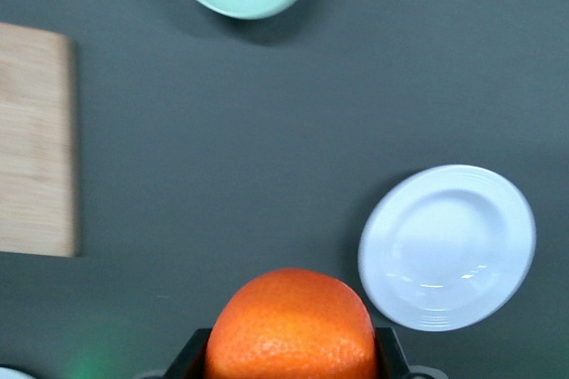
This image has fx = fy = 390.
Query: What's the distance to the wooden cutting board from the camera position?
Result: The wooden cutting board sits about 39.9cm away.
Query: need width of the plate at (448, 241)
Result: Just about 22.1cm.
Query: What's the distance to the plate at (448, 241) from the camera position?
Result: Depth: 50.1cm.
